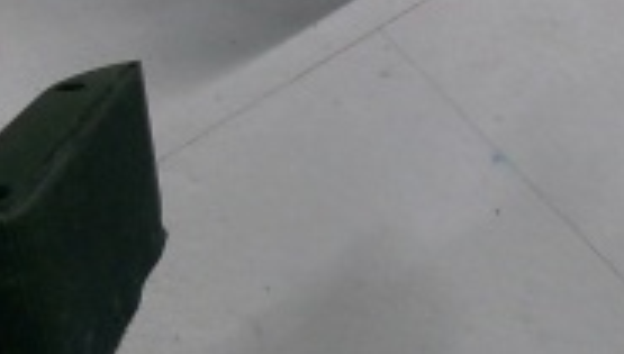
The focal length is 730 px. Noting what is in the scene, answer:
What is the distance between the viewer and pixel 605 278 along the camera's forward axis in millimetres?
137

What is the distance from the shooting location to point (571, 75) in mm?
159

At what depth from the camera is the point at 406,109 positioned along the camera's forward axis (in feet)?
0.521

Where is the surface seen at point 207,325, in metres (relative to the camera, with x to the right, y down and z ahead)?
(-0.019, 0.028, 0.140)

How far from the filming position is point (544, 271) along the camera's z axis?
0.139 m

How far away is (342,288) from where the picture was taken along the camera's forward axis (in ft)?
0.463

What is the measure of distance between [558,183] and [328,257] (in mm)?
50

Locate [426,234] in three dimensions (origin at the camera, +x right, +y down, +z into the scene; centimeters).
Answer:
(2.3, 1.1, 14.5)

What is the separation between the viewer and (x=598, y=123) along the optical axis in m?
0.153

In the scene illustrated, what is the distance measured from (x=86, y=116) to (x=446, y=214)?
80mm

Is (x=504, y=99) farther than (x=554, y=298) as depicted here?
Yes

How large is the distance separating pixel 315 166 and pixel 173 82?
0.039 m

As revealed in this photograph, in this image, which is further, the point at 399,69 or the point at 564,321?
the point at 399,69

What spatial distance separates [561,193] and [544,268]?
0.017m

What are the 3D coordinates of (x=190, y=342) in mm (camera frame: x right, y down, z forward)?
(-22, 31, 139)

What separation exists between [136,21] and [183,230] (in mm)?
56

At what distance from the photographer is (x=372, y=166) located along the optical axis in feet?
0.501

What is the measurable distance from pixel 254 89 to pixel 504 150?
56 mm

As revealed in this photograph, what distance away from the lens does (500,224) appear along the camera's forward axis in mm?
144

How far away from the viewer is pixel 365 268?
0.468 ft
